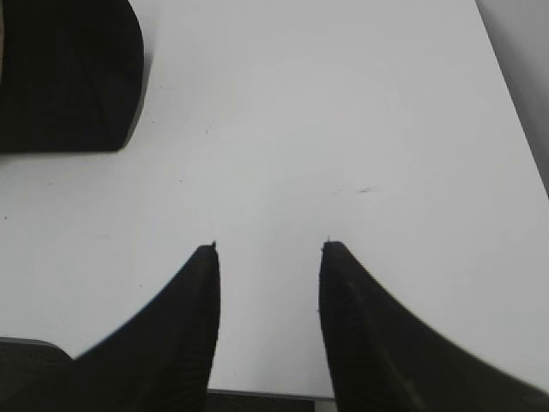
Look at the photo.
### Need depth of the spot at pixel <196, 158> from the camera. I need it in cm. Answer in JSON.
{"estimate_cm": 43.9}

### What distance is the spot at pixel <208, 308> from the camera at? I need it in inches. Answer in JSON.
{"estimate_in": 3.9}

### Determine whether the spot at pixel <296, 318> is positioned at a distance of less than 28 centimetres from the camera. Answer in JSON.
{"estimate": false}

